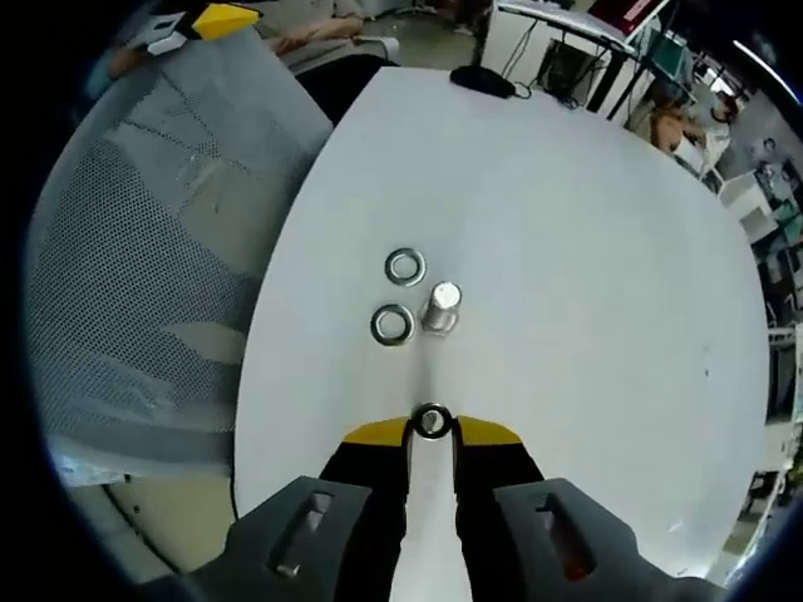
Give me the direct distance from the black mouse located at (478, 78) to the small washer located at (403, 253). Report lengths in millimeters. ~352 millimetres
More than 68 millimetres wide: is that true of the small washer located at (403, 253)? Write 1 for yes and 0 for no. 0
